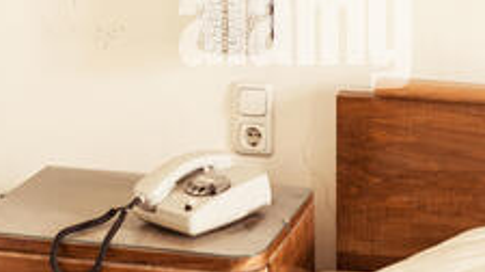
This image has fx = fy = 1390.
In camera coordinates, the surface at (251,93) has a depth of 299 centimetres.
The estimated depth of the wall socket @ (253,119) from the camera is 301 centimetres.
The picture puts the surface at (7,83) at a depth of 316 centimetres.
